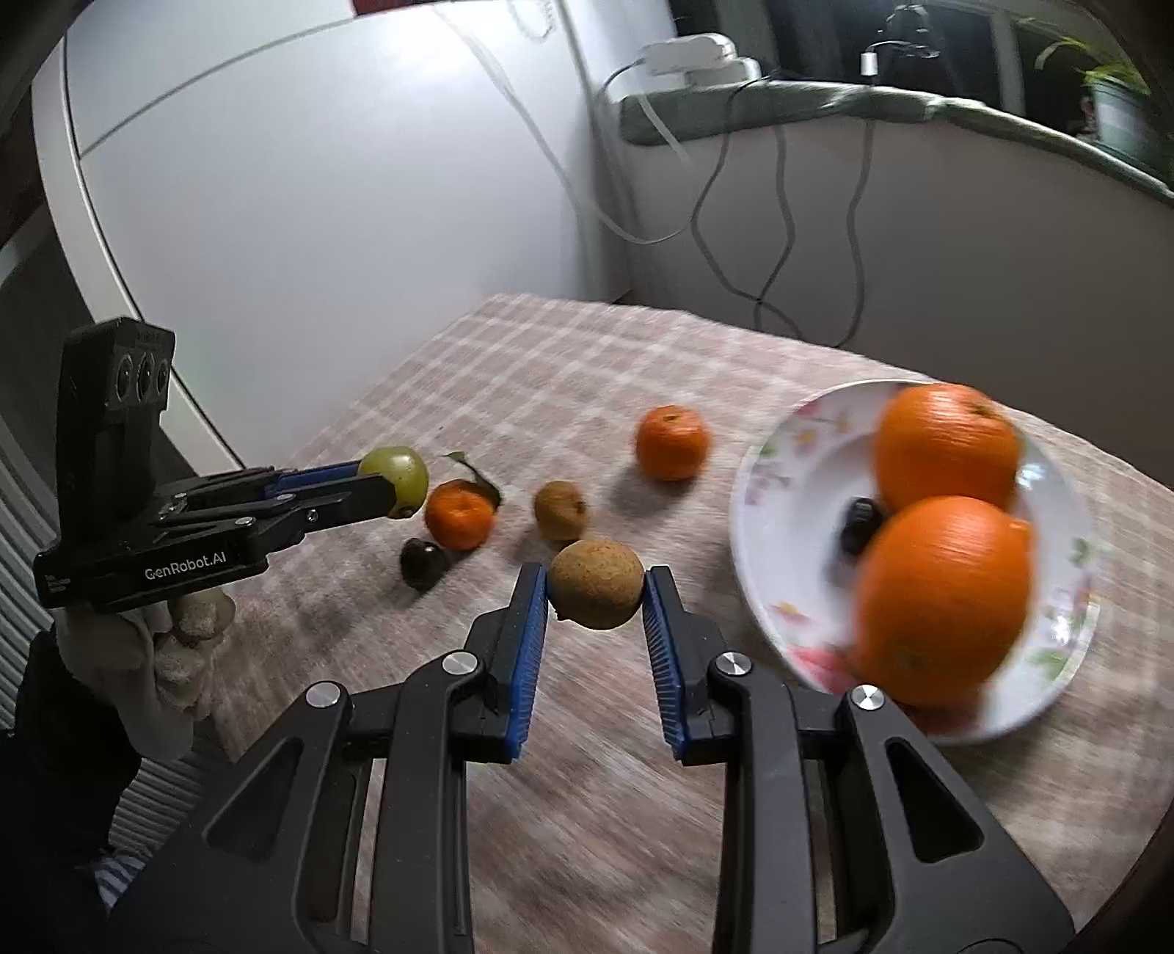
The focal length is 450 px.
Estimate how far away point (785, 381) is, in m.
0.27
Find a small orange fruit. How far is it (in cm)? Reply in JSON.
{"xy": [670, 435], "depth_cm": 21.6}
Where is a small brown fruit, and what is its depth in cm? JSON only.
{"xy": [596, 577], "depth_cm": 11.1}
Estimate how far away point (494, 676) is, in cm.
7.6
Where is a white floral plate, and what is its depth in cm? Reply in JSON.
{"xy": [797, 485], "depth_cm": 18.7}
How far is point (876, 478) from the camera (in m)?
0.17
